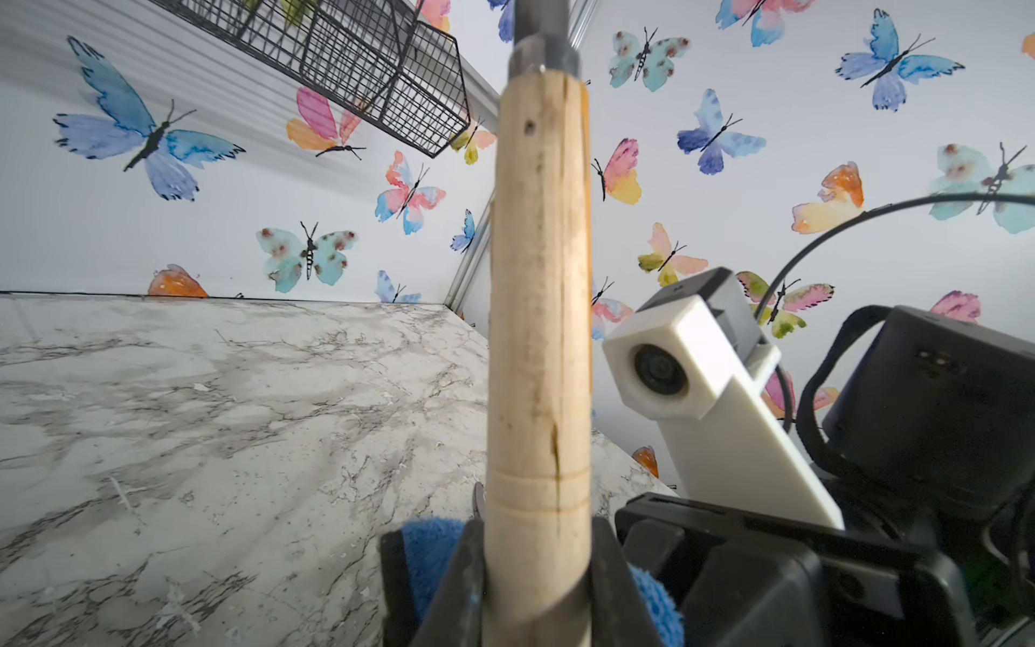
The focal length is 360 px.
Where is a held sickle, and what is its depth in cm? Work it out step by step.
Position in the image: (536, 308)
Edge pixels: (489, 323), (590, 323)
Apparent size = 590 - 489 = 101 px
Actual size ~ 2.0 cm
Distance from the camera = focal length * actual size / apparent size = 360 * 2.0 / 101 = 7.1 cm
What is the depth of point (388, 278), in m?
0.689
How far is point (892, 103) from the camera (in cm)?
54.0
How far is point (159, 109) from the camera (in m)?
0.353
